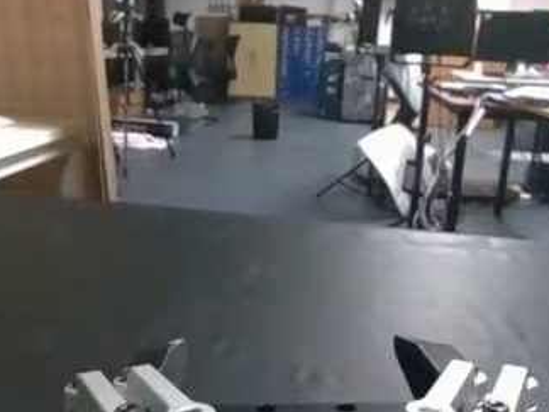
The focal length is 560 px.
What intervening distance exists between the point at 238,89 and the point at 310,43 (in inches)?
44.19

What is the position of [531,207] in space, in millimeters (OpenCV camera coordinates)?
(1569, 12, 3425)

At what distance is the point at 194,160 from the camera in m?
4.405

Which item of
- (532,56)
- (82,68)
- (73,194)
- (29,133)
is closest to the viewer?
(29,133)

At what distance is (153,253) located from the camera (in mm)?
532

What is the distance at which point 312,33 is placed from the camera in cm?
727.8

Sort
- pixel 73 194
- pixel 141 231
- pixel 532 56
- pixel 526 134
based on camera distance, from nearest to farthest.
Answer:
pixel 141 231 < pixel 73 194 < pixel 532 56 < pixel 526 134

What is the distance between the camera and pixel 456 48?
80.29 inches

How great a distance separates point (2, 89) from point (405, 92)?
9.068 ft

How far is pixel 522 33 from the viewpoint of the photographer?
3.617m

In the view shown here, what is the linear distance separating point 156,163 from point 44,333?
3.943 meters

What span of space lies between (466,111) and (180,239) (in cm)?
179.6

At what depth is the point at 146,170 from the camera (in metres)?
4.066

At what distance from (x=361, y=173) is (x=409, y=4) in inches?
75.79

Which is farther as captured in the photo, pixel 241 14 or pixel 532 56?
pixel 241 14

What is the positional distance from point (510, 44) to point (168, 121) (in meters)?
3.287

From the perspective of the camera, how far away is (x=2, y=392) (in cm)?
32.7

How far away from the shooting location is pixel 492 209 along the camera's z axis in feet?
11.020

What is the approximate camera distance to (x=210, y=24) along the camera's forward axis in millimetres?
7167

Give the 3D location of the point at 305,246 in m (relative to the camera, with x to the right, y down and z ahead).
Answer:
(0.031, 0.041, 0.554)

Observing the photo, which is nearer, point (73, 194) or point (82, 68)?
point (73, 194)

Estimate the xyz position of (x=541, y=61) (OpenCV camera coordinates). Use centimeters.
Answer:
(172.3, -92.7, 363.6)

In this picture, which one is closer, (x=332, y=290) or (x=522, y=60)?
(x=332, y=290)
